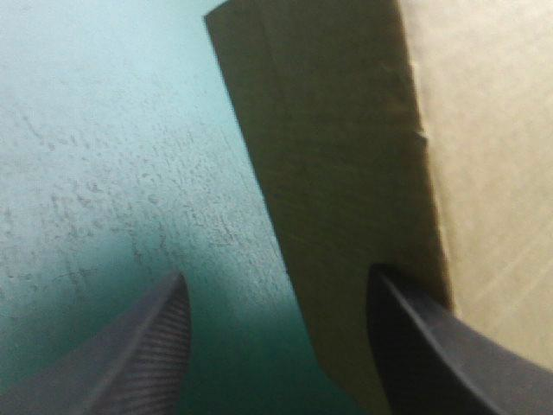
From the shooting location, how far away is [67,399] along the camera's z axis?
0.206 feet

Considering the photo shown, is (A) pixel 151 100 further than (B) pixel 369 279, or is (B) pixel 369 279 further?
(A) pixel 151 100

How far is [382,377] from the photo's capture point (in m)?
0.108

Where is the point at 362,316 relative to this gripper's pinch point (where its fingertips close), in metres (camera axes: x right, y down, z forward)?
(0.027, 0.011, 0.018)

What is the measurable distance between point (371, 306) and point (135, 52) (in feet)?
1.377

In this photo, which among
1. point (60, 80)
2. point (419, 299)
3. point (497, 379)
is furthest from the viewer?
point (60, 80)

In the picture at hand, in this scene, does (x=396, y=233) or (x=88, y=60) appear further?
(x=88, y=60)

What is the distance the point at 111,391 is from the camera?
6.7cm

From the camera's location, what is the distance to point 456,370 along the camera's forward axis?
69 millimetres

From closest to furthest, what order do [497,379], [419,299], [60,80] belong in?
1. [497,379]
2. [419,299]
3. [60,80]

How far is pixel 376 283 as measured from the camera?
0.107 metres

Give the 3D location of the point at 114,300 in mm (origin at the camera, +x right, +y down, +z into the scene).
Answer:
(-117, 84, 317)

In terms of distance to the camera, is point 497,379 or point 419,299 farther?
point 419,299

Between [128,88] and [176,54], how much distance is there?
95mm

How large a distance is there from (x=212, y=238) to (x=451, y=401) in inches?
13.89

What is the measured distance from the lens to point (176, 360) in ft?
0.343

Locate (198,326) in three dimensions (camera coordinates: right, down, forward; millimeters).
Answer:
(-61, 115, 351)

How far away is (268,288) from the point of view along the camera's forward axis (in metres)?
0.422

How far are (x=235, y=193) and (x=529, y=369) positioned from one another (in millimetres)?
396

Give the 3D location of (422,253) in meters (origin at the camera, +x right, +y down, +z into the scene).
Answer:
(0.036, 0.016, 0.103)

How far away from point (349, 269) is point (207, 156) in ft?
1.101

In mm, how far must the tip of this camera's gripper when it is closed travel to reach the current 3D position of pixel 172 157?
322

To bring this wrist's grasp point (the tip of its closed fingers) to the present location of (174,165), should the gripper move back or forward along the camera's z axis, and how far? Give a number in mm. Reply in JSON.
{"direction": "forward", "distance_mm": 299}

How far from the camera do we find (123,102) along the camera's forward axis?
16.22 inches

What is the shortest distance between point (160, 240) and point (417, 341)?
31.2cm

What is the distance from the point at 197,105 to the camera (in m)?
0.473

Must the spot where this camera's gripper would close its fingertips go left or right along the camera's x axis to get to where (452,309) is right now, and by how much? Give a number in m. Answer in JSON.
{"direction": "right", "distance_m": 0.041}
